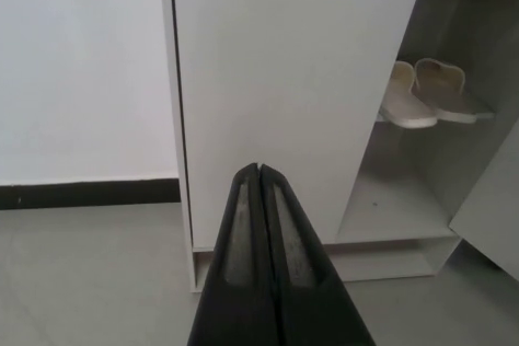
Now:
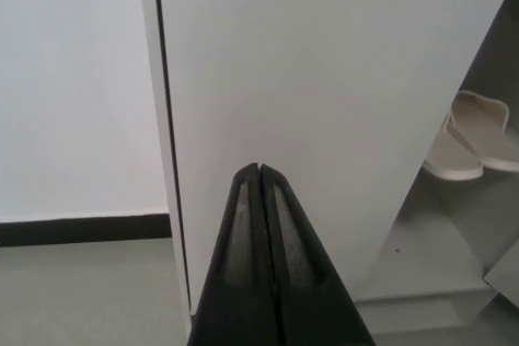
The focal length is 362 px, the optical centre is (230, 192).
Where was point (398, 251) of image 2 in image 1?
[375, 204]
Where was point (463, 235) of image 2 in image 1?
[433, 192]
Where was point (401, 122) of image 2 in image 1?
[360, 67]
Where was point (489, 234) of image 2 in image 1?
[453, 187]
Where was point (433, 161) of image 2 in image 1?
[394, 113]
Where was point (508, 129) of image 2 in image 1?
[464, 91]
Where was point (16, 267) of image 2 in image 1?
[38, 225]
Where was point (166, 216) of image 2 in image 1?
[176, 181]
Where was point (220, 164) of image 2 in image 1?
[220, 101]
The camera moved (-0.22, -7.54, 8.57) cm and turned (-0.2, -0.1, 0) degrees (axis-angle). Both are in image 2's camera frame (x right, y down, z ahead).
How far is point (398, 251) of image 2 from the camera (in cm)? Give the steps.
Same point in image 1: (375, 204)
Lens distortion: small
With the camera's turn undone = (375, 204) rotated by (0.2, 0.1, 0) degrees = (376, 203)
Shift in y = 203 - 251 = -48 px
Pixels from centre = 203 - 192 = 11 px
Depth = (focal length * move down - pixels from centre * move ahead) / shift = (362 * (-7.54) - 11 * 8.57) / (-48) = (-2729.48 - 94.27) / (-48) = -2823.75 / (-48) = 58.8 cm
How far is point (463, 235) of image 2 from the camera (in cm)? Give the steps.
Same point in image 1: (433, 192)
Lens distortion: small
With the camera's turn undone = (433, 192) rotated by (0.2, 0.1, 0) degrees = (434, 191)
Shift in y = 191 - 235 = -44 px
Pixels from centre = 191 - 192 = -1 px
Depth = (focal length * move down - pixels from centre * move ahead) / shift = (362 * (-7.54) - (-1) * 8.57) / (-44) = (-2729.48 - (-8.57)) / (-44) = -2720.91 / (-44) = 61.8 cm
